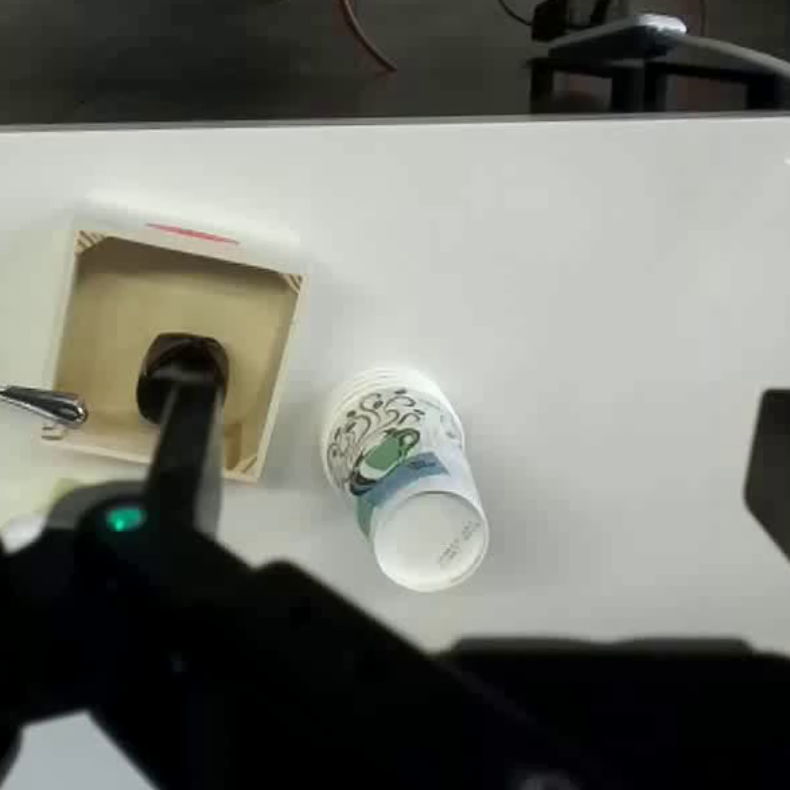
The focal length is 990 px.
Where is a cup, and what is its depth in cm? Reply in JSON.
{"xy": [400, 475], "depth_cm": 51.5}
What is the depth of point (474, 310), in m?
0.620
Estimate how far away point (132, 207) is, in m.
0.586
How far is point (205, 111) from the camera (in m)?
1.483
